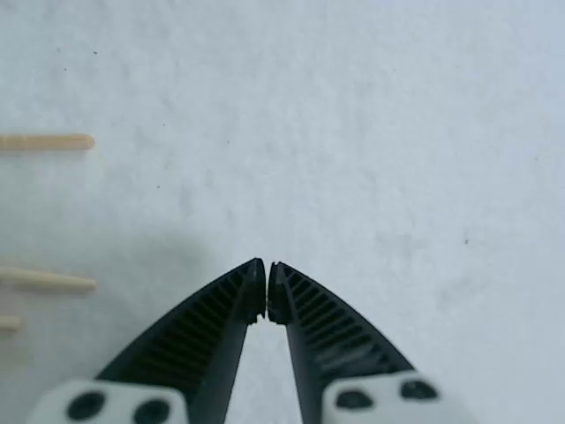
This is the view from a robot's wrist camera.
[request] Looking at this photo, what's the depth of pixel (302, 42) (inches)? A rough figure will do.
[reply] Maybe 8 in.
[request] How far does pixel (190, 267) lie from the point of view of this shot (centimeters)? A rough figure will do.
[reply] That's 16 cm.
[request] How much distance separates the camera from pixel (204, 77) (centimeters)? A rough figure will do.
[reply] 18 cm, roughly.
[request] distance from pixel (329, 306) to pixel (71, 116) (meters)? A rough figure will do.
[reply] I'd say 0.12 m.
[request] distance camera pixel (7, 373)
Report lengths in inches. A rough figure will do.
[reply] Somewhere near 5 in.
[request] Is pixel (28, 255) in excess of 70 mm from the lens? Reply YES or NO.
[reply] YES
